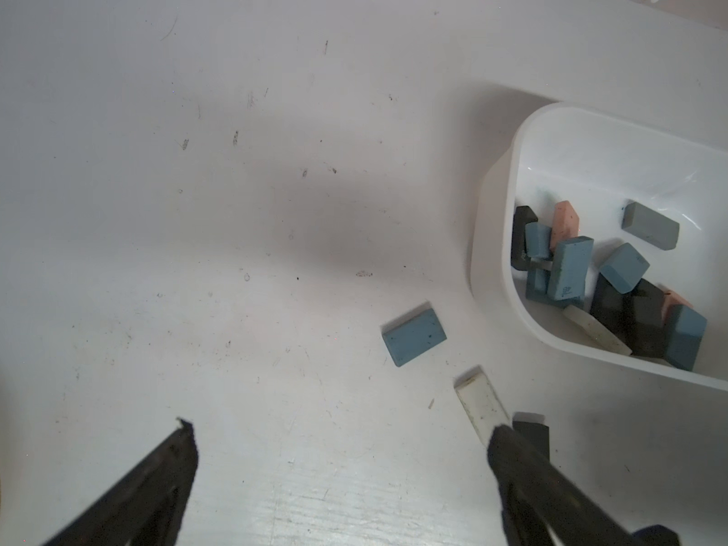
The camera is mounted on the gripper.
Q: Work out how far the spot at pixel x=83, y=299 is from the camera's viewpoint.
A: The spot at pixel x=83, y=299 sits about 8.1 in away.
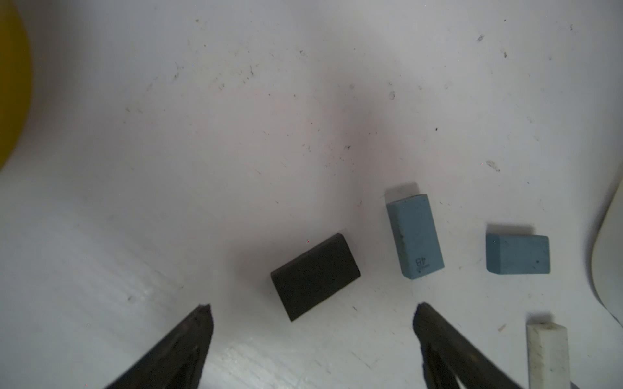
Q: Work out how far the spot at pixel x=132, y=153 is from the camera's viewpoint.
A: The spot at pixel x=132, y=153 sits about 4.3 in away.
